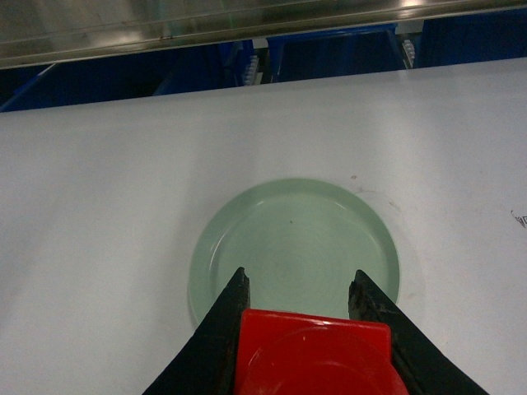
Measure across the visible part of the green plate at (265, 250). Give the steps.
True span ≈ 19.0 cm
Opposite edges: (192, 255), (394, 243)
Apparent span = sqrt((394 - 192)^2 + (255 - 243)^2) = 202 px
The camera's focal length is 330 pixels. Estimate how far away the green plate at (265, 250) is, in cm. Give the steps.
Depth = focal length * true span / apparent span = 330 * 19.0 / 202 = 31.0 cm
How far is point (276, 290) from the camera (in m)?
0.296
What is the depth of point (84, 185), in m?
0.413
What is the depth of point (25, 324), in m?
0.319
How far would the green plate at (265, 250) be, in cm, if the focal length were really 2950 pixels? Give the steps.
Depth = focal length * true span / apparent span = 2950 * 19.0 / 202 = 277.5 cm
